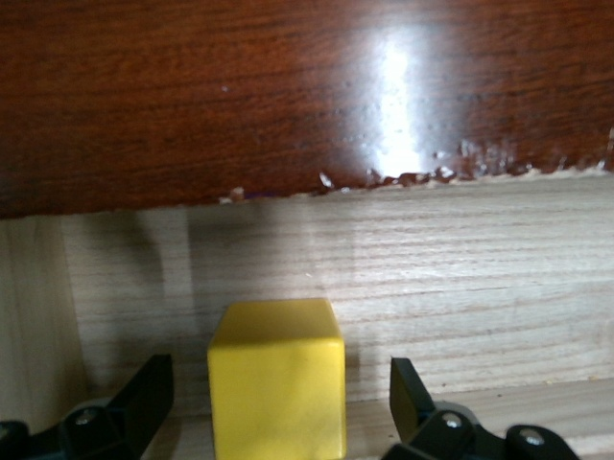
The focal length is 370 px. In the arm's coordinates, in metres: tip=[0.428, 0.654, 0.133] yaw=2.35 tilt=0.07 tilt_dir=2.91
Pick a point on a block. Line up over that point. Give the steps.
Block: pixel (279, 379)
Going straight down, the gripper lands at: (284, 366)
Error right in the picture ≈ -0.001 m
Error up in the picture ≈ 0.010 m, ignoring height (the point only appears below the landing spot because of the viewpoint)
Picture right, in the arm's axes = (cos(yaw), sin(yaw)) = (cos(2.35), sin(2.35)) = (-0.703, 0.711)
Picture up, in the arm's axes = (-sin(yaw), cos(yaw)) = (-0.711, -0.703)
Move = error right × picture right + error up × picture up = -0.001 × (-0.703, 0.711) + 0.010 × (-0.711, -0.703) = (-0.006, -0.008) m
New position = tip + move = (0.428, 0.654) + (-0.006, -0.008) = (0.422, 0.646) m
Length of the move = √((-0.006)² + (-0.008)²) = 0.010 m
Lined up already (within 0.02 m)? 0.010 < 0.02, so yes
